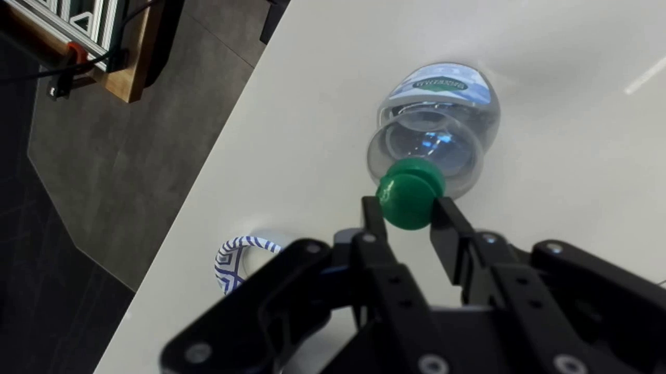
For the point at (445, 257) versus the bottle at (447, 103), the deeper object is the bottle at (447, 103).
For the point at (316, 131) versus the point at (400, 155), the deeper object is the point at (316, 131).
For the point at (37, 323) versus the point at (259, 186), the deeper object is the point at (37, 323).
